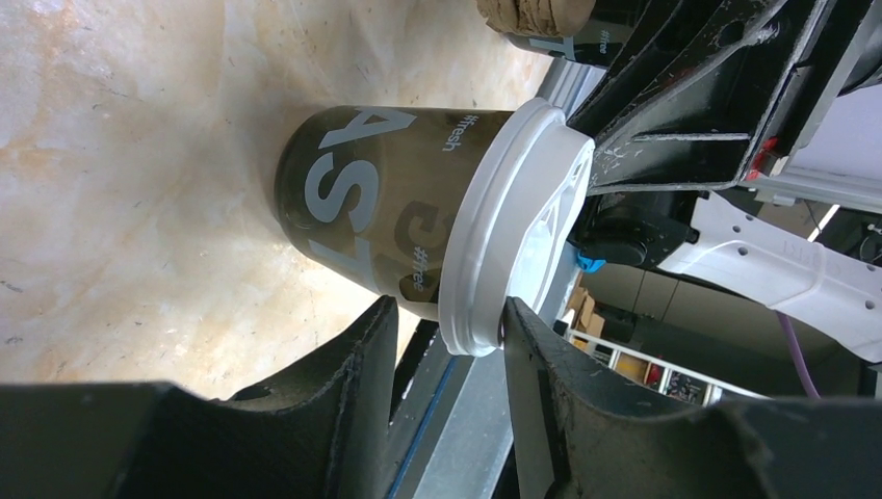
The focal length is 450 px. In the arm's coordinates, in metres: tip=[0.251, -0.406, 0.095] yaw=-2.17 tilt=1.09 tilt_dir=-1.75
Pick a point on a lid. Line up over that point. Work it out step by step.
Lid: at (524, 194)
Spot straight below the gripper: (321, 264)
Gap right in the image ~ 0.008 m
Gap up in the image ~ 0.042 m
Image right, in the arm's axes = (cos(yaw), sin(yaw)) = (cos(-2.17), sin(-2.17)) = (-0.564, -0.826)
Image up, in the arm's axes = (-sin(yaw), cos(yaw)) = (0.826, -0.564)
Move = gap right * image right + gap up * image up = 0.008 * (-0.564, -0.826) + 0.042 * (0.826, -0.564) = (0.030, -0.030) m
Target = tip + move = (0.251, -0.406) + (0.030, -0.030) = (0.281, -0.436) m
Distance to move = sqrt(0.030**2 + (-0.030)**2) = 0.042 m
Lined up before moving (within 0.02 m)? 0.042 >= 0.02, so no
